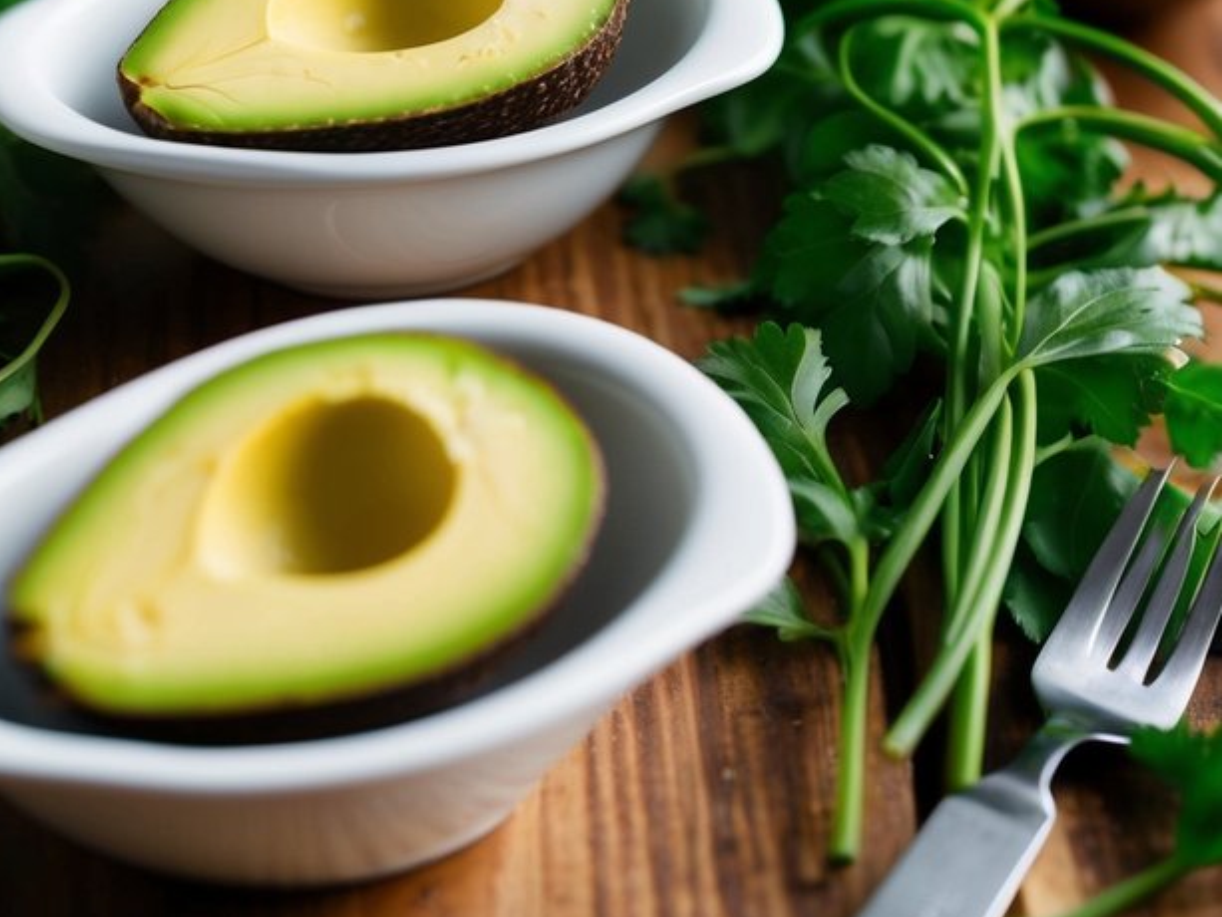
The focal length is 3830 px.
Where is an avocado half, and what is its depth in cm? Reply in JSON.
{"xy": [313, 537], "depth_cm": 68.3}
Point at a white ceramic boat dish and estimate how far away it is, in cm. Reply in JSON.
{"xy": [337, 786], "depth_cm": 63.8}
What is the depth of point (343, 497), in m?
0.686
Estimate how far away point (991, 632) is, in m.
0.714
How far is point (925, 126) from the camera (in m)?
0.790
